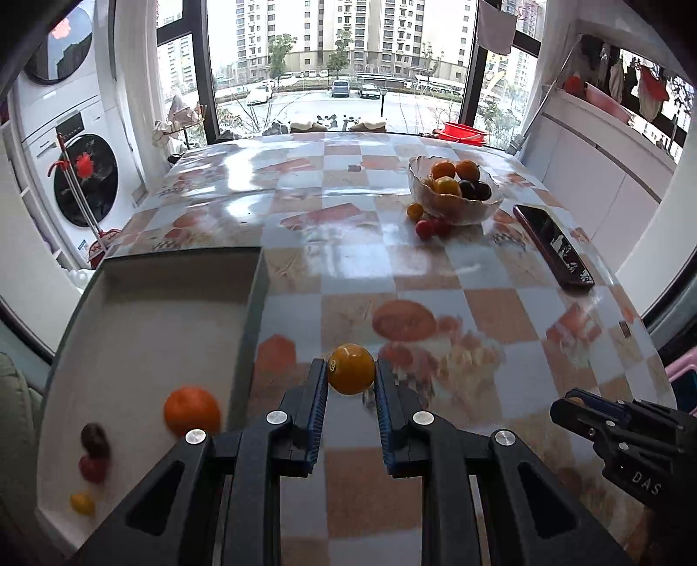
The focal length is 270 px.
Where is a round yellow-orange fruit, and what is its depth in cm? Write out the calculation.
Position in the image: (351, 368)
Endpoints: (349, 343), (353, 395)
Size in pixels = sqrt((353 - 349)^2 + (395 - 343)^2) = 52 px
Actual size: about 2.2 cm
Depth = focal length * actual size / size in pixels = 270 * 2.2 / 52 = 11.4 cm
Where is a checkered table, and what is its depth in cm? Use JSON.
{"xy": [418, 269], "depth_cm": 24.5}
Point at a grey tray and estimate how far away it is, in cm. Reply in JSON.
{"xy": [144, 313], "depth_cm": 19.6}
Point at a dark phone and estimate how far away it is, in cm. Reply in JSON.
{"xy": [553, 245], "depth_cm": 27.4}
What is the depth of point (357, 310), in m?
0.213
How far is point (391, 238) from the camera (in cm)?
27.2
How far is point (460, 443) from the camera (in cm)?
6.3
